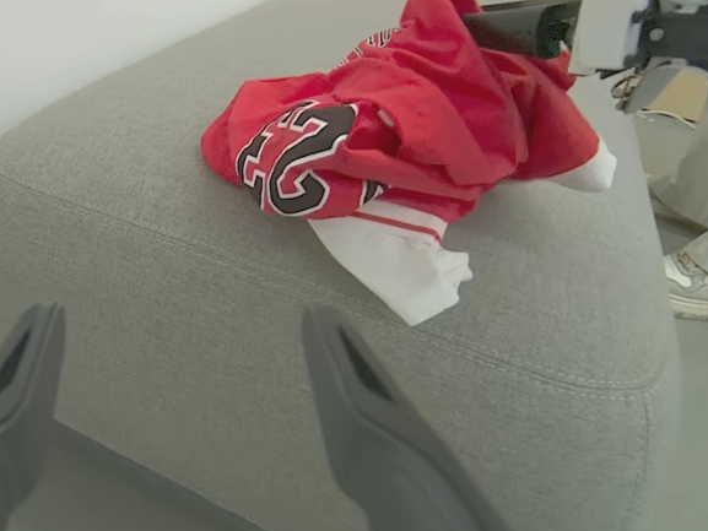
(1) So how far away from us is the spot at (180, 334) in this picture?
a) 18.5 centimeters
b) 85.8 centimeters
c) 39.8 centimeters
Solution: c
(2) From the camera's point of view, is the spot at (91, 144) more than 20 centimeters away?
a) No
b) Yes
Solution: b
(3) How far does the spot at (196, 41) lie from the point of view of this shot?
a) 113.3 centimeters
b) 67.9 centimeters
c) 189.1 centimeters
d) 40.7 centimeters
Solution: b
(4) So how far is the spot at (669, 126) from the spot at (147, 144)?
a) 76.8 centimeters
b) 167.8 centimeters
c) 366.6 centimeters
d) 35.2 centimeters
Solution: b
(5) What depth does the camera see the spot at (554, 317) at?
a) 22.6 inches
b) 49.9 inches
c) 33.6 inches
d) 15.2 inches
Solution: d
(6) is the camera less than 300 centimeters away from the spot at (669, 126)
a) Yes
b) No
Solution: a
